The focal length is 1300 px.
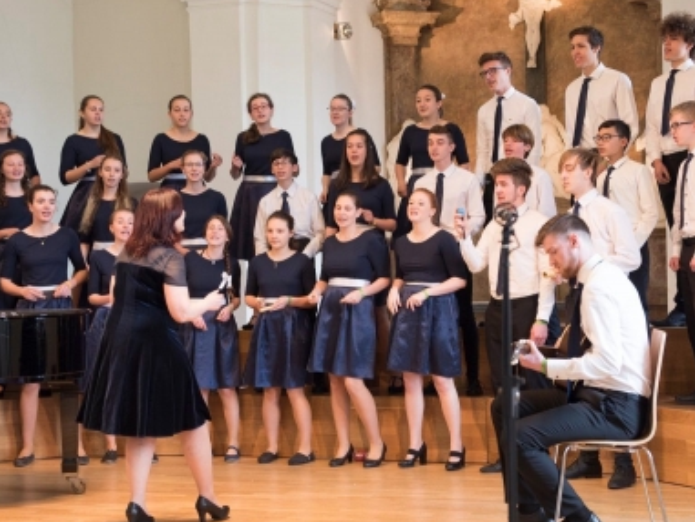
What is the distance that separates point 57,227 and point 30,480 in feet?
5.04

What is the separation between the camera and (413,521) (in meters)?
5.59

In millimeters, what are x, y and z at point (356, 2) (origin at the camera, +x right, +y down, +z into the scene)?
(77, -2186, 11018)

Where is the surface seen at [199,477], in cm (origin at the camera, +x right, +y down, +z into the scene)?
(-64, 94, 567)

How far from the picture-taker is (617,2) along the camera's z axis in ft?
34.6

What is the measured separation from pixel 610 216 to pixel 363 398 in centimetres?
181

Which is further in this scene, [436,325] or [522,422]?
[436,325]

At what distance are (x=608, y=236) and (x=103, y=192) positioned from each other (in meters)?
3.26

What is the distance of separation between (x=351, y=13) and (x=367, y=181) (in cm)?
371

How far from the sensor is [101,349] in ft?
18.3

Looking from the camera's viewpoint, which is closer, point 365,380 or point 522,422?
point 522,422

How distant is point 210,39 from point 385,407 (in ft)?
13.3

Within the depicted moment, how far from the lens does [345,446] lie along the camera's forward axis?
7336mm

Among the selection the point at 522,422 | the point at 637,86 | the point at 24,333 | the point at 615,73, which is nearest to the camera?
the point at 522,422

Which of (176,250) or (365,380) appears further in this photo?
(365,380)

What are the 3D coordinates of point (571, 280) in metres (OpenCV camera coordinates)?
(0.90, 0.08, 5.18)

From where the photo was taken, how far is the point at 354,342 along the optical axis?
23.4 ft

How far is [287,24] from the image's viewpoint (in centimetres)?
1024

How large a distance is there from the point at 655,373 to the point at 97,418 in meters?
2.30

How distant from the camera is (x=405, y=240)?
711 centimetres

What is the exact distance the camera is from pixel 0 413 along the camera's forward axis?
310 inches

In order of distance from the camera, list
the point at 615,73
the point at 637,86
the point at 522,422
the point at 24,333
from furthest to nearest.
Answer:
the point at 637,86, the point at 615,73, the point at 24,333, the point at 522,422

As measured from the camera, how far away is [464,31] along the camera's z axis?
11.2 metres
